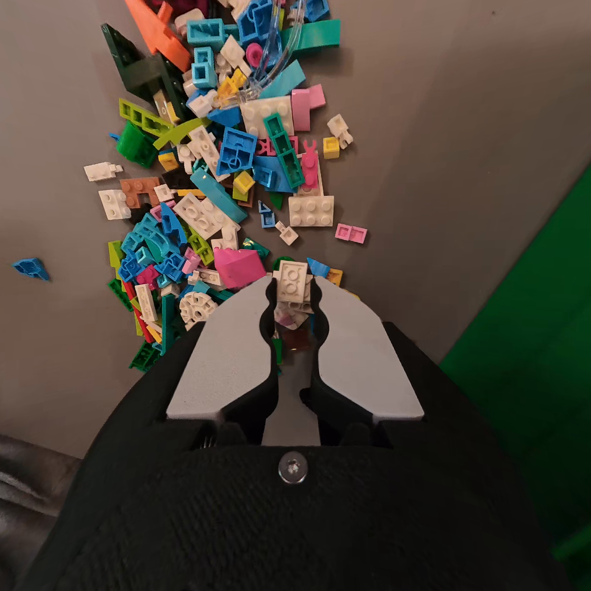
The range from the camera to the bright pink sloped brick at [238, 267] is 14.2 centimeters.
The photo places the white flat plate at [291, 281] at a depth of 14.3 centimeters.
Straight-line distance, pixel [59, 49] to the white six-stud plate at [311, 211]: 15.1 centimeters.
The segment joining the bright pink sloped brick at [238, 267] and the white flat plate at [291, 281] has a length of 3.1 centimeters.
